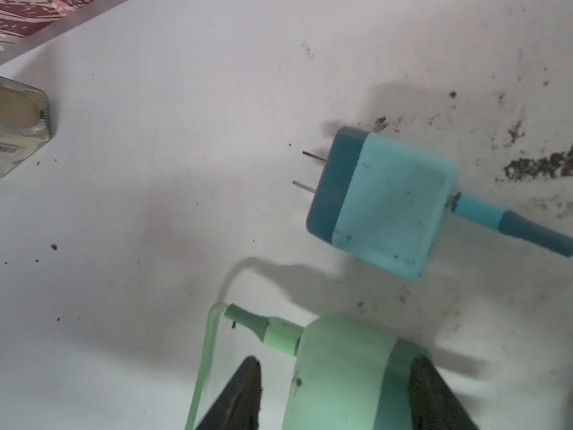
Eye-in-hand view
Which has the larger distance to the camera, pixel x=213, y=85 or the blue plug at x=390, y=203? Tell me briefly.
I'd go with pixel x=213, y=85.
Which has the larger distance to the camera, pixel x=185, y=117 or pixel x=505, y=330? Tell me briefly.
I'd go with pixel x=185, y=117.
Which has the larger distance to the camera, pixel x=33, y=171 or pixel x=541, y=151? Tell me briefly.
I'd go with pixel x=33, y=171.
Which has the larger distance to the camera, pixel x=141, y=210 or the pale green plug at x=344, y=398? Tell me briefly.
I'd go with pixel x=141, y=210.
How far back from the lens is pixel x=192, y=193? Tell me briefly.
I'd estimate 19.1 cm.
